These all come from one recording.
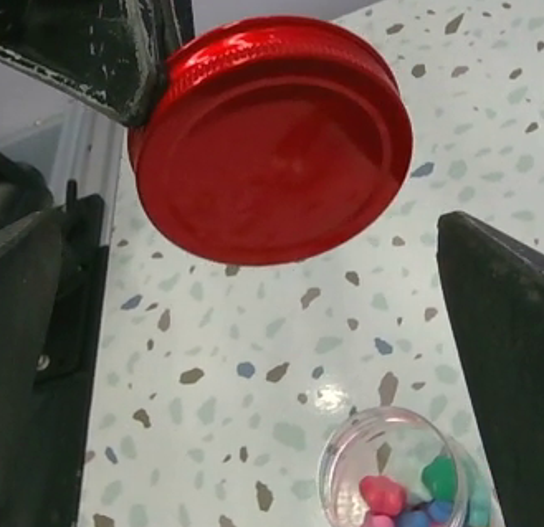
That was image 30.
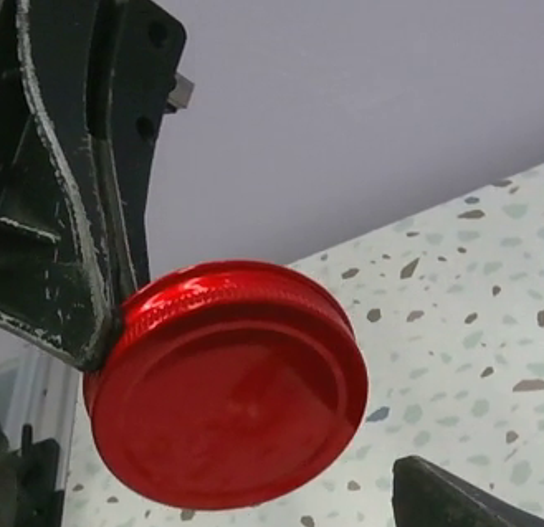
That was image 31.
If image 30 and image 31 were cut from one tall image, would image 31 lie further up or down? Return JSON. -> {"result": "up"}
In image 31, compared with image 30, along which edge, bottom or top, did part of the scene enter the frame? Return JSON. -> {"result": "top"}
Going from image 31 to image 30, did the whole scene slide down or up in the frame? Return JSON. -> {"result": "up"}
